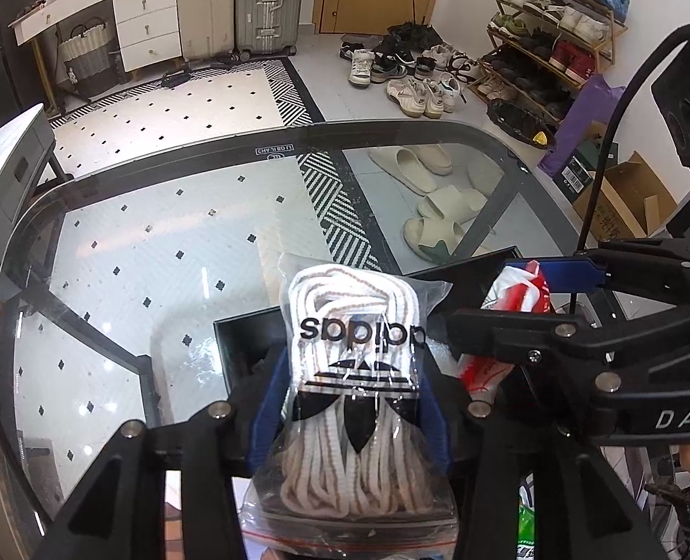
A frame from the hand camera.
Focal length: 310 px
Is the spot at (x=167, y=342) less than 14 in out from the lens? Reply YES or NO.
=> NO
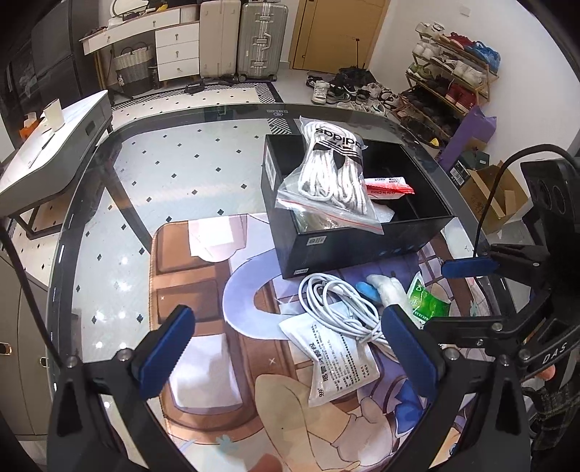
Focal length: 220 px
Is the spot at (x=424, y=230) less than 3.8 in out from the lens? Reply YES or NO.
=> NO
